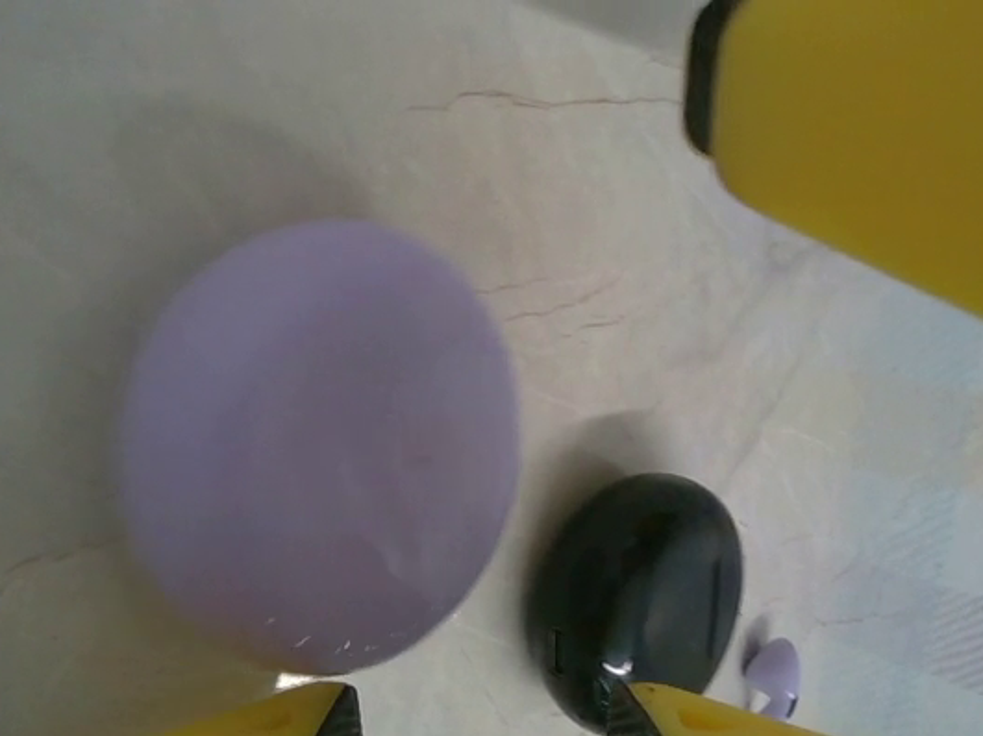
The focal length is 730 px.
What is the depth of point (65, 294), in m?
0.071
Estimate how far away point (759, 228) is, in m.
0.161
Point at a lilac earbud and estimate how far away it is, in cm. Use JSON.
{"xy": [772, 674], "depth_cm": 20.5}
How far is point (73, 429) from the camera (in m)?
0.073
